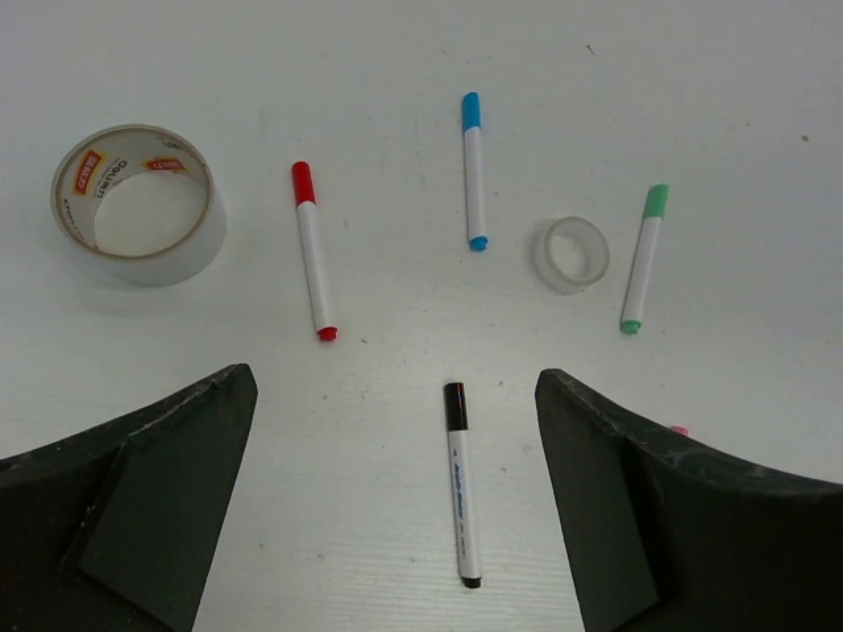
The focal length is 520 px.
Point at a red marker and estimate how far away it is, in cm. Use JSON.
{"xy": [314, 250], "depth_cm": 33.5}
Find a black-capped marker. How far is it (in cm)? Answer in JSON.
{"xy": [460, 479], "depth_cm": 31.7}
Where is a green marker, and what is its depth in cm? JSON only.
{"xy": [643, 258], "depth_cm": 38.0}
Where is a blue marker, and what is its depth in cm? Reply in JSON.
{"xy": [472, 171], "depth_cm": 36.8}
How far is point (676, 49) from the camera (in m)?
0.441
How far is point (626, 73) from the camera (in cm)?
42.5
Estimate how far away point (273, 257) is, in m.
0.337
